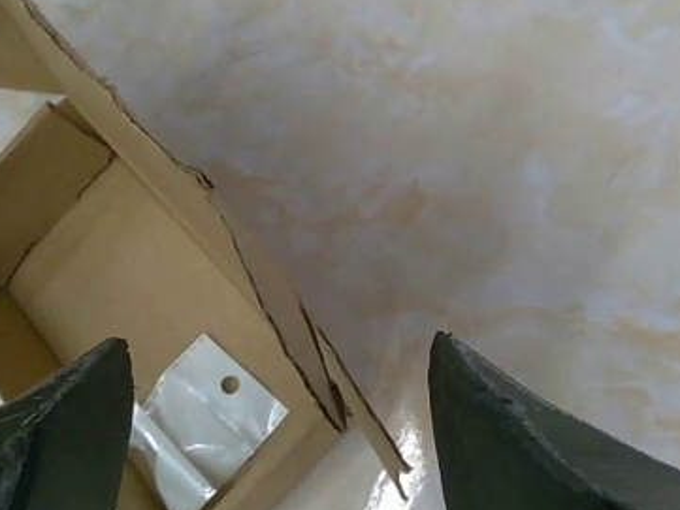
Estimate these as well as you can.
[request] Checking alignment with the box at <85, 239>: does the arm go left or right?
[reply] Left
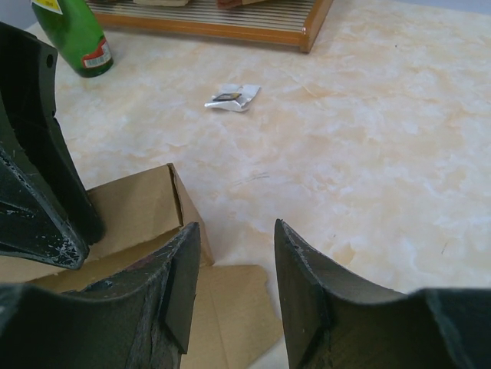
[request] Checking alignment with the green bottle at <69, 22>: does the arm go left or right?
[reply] Left
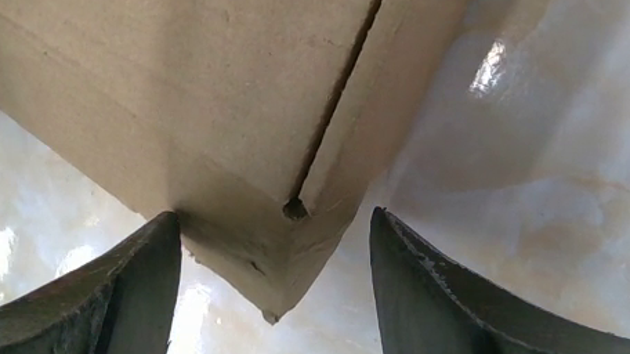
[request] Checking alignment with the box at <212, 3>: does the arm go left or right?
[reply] Left
